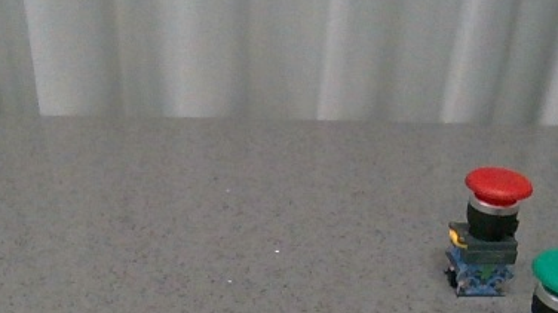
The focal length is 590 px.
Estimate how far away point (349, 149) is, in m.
0.608
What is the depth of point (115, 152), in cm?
59.7
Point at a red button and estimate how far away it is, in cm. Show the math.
Position in the image: (496, 186)
Edge pixels: (468, 186), (532, 186)
Size in pixels = 532 - 468 = 64 px
True size ~ 3.7 cm
Depth = focal length * true size / size in pixels = 590 * 3.7 / 64 = 34.1 cm
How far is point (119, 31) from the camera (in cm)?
66.8
